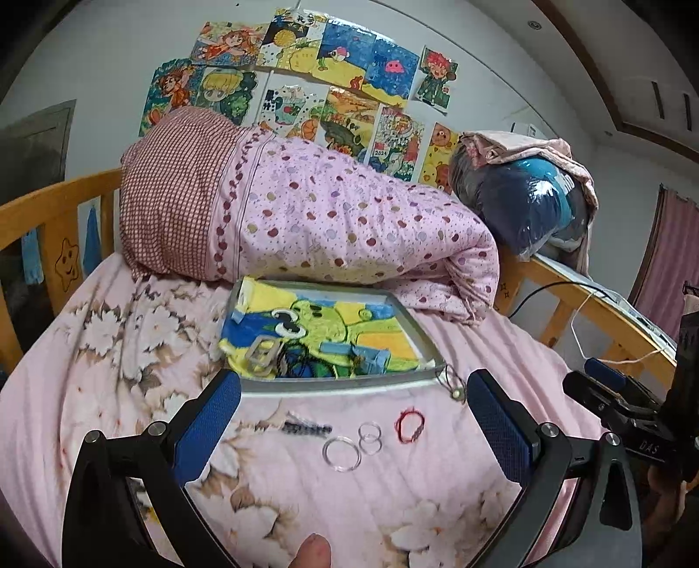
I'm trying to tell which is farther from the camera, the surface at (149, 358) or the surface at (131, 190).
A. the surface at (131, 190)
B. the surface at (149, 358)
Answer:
A
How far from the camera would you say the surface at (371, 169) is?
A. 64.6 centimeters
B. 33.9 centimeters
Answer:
A
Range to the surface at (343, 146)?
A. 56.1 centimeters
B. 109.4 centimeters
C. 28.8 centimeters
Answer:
B
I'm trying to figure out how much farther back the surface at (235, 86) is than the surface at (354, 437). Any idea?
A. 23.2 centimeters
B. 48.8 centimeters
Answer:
B
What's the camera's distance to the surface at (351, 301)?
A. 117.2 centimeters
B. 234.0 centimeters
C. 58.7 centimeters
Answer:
C
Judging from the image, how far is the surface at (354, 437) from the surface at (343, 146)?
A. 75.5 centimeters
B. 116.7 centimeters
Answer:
B
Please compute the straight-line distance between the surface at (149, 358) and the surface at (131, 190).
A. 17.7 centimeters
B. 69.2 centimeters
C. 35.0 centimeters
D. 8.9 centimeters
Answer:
C
